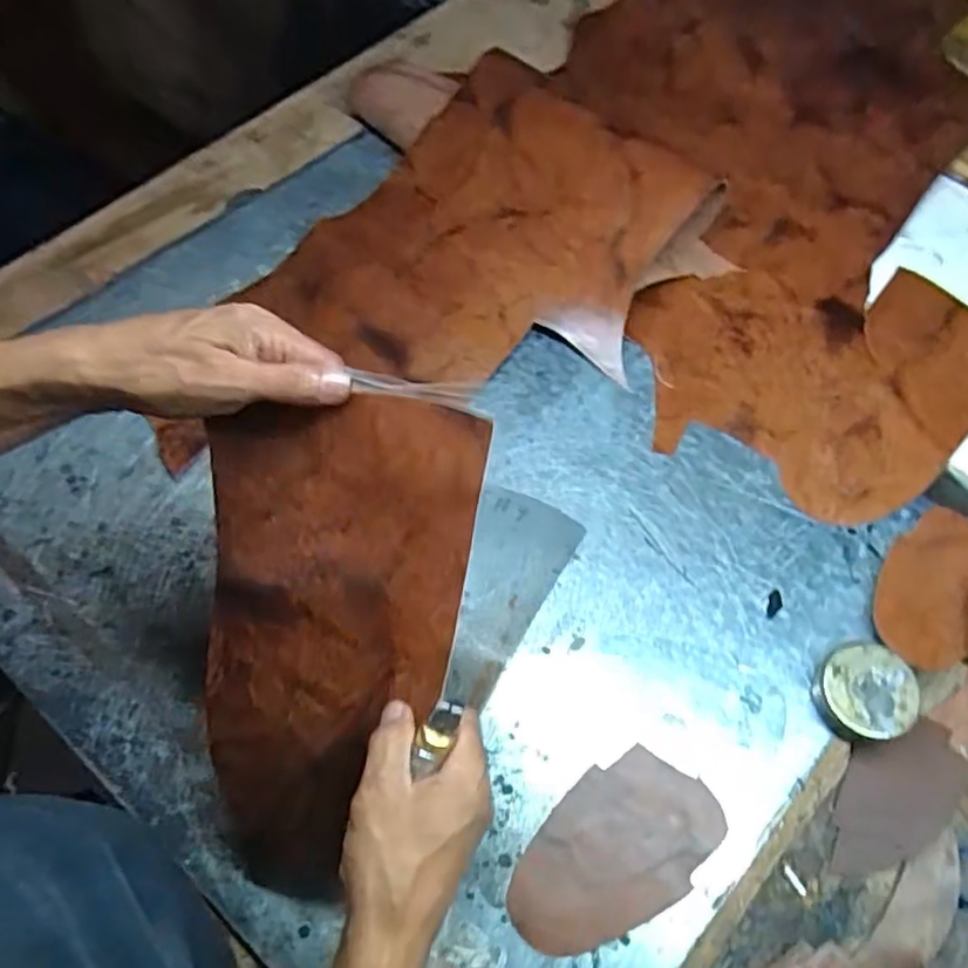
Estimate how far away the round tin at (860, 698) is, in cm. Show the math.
Edge pixels: (812, 692), (921, 692)
True span ≈ 8.5 cm
Span in the image = 921 - 812 = 109 px
Focal length ≈ 710 px
Distance = focal length · true span / span in the image = 710 · 8.5 / 109 = 55.4 cm
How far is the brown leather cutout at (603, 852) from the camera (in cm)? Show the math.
Edge pixels: (675, 768), (544, 956)
True span ≈ 16.3 cm
Span in the image = √((675 - 544)² + (956 - 768)²) = 229 px
Distance = focal length · true span / span in the image = 710 · 16.3 / 229 = 50.5 cm
